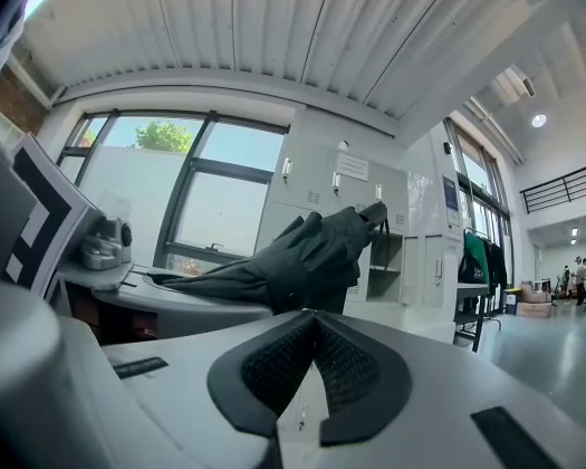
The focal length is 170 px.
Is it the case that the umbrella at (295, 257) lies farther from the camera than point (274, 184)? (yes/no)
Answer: no
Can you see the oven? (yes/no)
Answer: no
